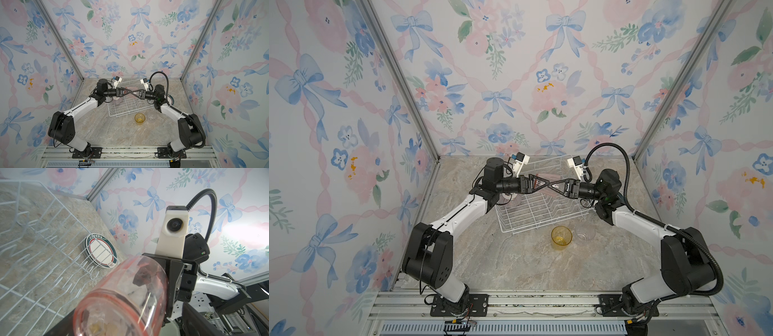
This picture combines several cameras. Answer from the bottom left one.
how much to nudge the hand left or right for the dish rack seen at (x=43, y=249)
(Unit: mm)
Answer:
Seen from the wrist camera, the dish rack seen at (x=43, y=249) is offset from the fingertips by 269mm left.
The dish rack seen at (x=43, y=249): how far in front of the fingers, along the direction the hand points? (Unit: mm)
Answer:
To be level with the dish rack seen at (x=43, y=249), the gripper must still advance 206mm.
